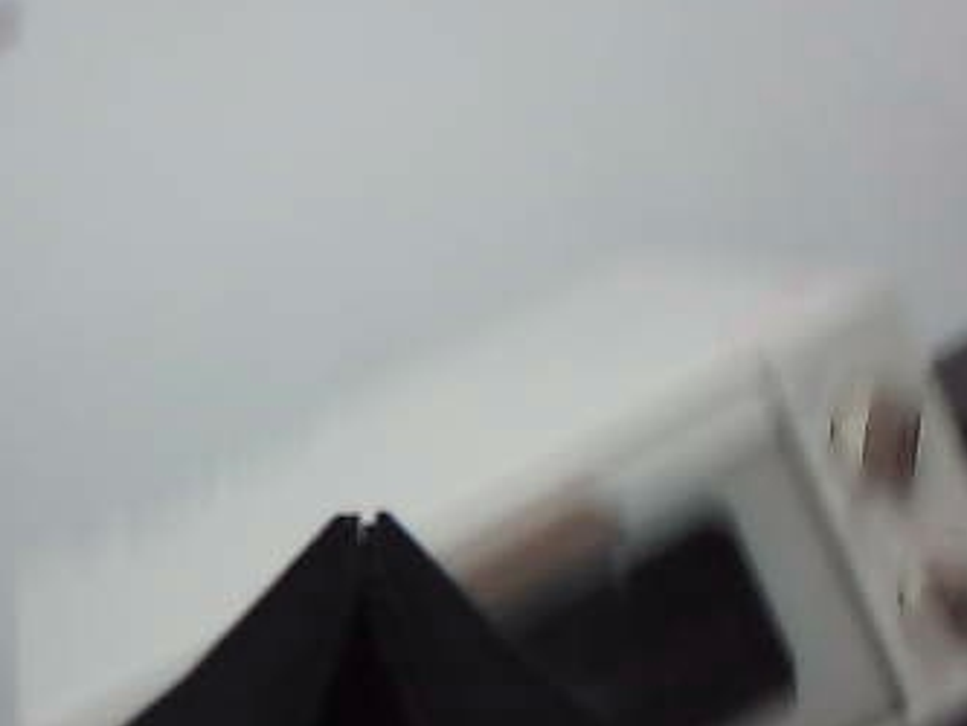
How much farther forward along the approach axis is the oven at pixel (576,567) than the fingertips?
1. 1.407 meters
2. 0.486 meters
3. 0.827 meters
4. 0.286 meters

4. 0.286 meters

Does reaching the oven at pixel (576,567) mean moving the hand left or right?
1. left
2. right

2. right

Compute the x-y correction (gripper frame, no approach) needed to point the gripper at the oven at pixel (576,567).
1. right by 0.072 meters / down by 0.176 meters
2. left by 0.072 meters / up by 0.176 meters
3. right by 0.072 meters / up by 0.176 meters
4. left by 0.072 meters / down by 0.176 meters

1. right by 0.072 meters / down by 0.176 meters

